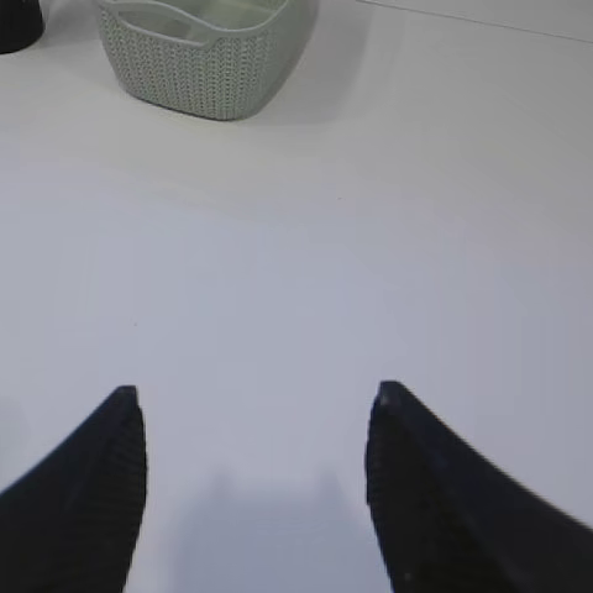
Question: Determine whether the basket near (208,68) is positioned to the right of the gripper in the frame.
Answer: no

Question: Along the gripper's forward direction, how far do the fingertips have left to the basket near (208,68) (millimetres)?
Answer: 379 mm

Question: Gripper vs the basket near (208,68) in the camera picture: move up or move down to point straight at it?
Answer: up

